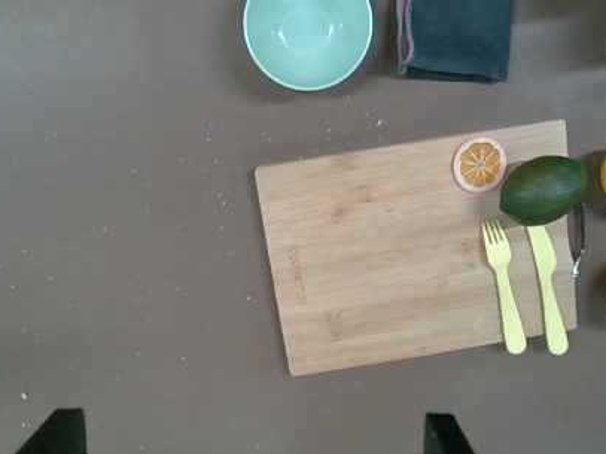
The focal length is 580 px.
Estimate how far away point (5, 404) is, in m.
0.66
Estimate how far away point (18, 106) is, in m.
0.59
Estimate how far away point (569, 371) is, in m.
0.67
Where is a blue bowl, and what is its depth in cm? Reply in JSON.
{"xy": [305, 20], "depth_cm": 56.7}
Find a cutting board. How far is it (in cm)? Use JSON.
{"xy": [381, 277], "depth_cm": 62.5}
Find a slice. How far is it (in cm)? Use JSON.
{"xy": [478, 165], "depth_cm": 60.0}
